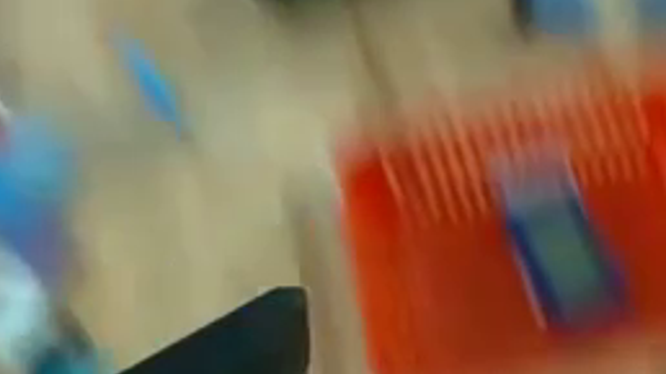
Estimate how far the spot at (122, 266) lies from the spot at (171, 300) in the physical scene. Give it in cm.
Approximately 3.2 cm
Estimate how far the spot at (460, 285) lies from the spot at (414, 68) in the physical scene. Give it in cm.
Approximately 12.6 cm
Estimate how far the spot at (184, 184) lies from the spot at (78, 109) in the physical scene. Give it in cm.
Approximately 8.0 cm
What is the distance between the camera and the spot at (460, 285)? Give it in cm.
Approximately 36.6 cm
